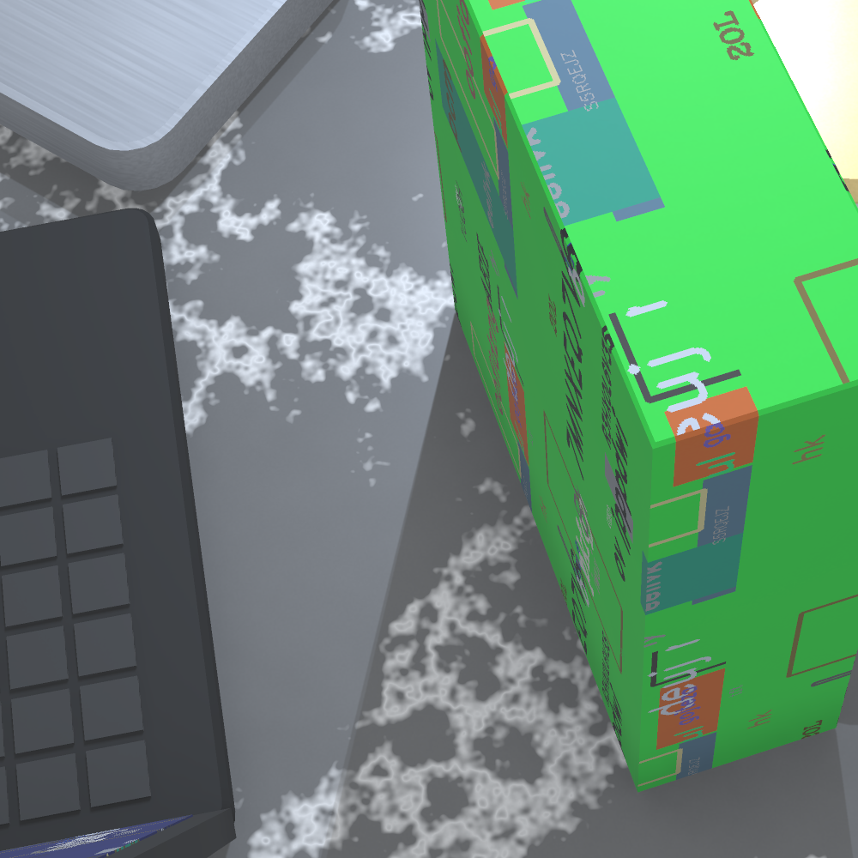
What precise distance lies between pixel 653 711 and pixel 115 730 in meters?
0.150

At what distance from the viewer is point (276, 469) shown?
607 mm

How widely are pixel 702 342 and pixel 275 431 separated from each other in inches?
9.53

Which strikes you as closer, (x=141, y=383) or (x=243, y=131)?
(x=141, y=383)

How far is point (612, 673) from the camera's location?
0.530 metres

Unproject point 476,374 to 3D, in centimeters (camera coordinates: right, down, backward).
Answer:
(1.4, -1.6, -61.8)

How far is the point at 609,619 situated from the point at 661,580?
7.1 cm

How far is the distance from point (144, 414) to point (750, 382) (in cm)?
26.1

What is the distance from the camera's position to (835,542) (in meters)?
0.447

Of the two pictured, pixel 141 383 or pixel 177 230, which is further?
pixel 177 230

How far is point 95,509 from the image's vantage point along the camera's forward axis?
591mm

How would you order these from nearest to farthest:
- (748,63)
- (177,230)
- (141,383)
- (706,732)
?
1. (748,63)
2. (706,732)
3. (141,383)
4. (177,230)

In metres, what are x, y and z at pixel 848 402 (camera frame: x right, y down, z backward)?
(0.080, -0.005, -0.392)

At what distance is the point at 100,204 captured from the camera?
2.163 ft

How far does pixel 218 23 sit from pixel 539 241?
283 mm

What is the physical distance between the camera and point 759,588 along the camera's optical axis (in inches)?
17.96

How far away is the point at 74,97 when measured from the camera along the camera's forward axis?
2.223 feet

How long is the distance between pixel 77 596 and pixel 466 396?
0.422ft

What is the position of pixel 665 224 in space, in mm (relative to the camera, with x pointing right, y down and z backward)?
(47, -40, -407)

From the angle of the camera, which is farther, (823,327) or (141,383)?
(141,383)

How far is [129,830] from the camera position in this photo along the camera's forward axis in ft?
1.643

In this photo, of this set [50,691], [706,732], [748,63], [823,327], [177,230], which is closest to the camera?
[823,327]

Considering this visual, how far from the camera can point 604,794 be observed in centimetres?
55.2
